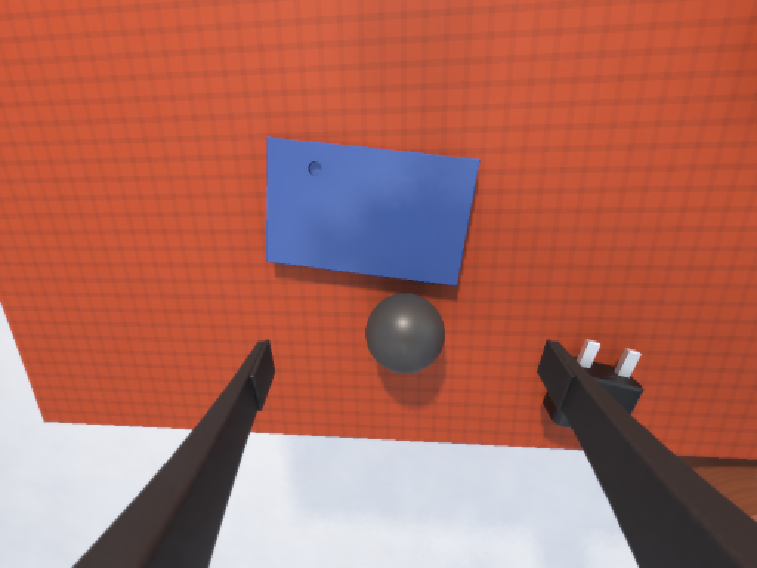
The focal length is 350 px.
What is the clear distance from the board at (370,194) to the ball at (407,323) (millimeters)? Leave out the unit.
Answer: 7
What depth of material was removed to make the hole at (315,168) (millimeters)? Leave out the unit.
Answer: 3
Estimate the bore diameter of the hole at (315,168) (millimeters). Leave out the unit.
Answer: 7
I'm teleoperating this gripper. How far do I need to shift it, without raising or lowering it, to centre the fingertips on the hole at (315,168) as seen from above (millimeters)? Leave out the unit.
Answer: 76
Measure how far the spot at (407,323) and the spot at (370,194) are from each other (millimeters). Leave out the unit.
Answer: 68
